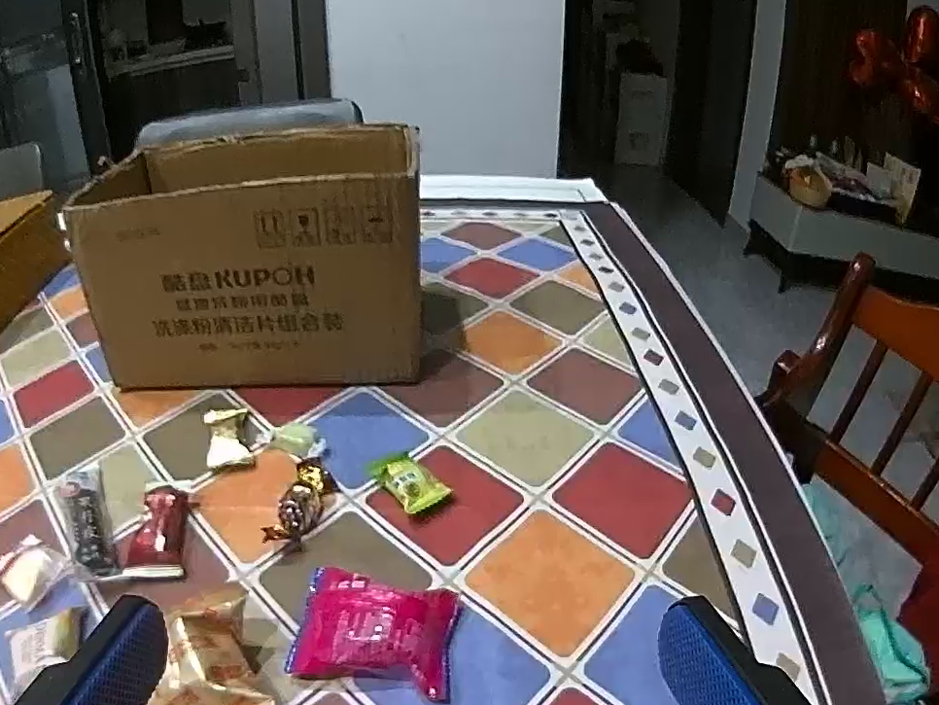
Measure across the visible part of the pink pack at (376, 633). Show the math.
True size ≈ 6.8 cm
Opposite edges: (302, 620), (450, 646)
Apparent size = √((450 - 302)² + (646 - 620)²) = 150 px
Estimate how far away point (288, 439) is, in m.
0.365
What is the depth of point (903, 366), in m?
1.690
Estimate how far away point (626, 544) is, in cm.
30.6
